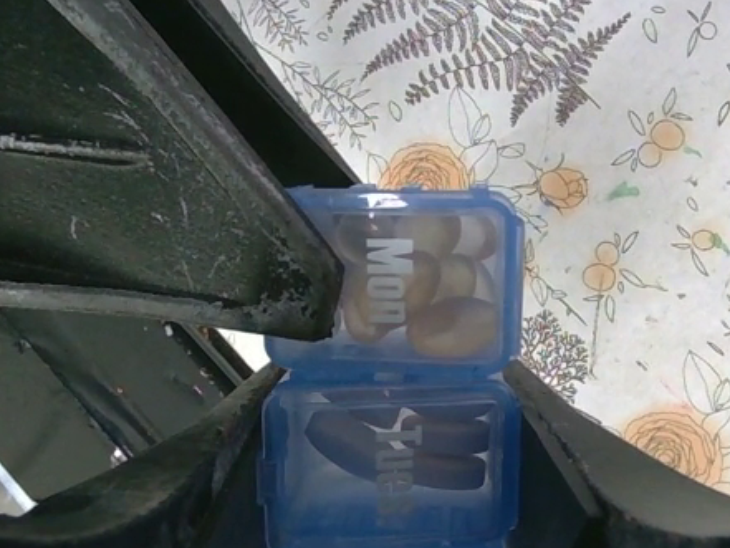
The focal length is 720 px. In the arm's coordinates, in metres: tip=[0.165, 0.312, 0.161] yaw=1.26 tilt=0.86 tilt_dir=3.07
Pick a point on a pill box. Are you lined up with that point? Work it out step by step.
Pill box: pixel (427, 245)
Where the gripper would land if lowered vertically: (393, 370)
Gap right in the image ≈ 0.016 m
Gap up in the image ≈ 0.026 m
Image right, in the arm's axes = (cos(yaw), sin(yaw)) = (cos(1.26), sin(1.26)) = (0.306, 0.952)
Image up, in the arm's axes = (-sin(yaw), cos(yaw)) = (-0.952, 0.306)
Move = gap right * image right + gap up * image up = 0.016 * (0.306, 0.952) + 0.026 * (-0.952, 0.306) = (-0.020, 0.023) m
Target = tip + move = (0.165, 0.312) + (-0.020, 0.023) = (0.145, 0.335) m
Distance to move = sqrt((-0.020)^2 + 0.023^2) = 0.030 m
Lined up (within 0.02 m)? 0.030 >= 0.02, so no
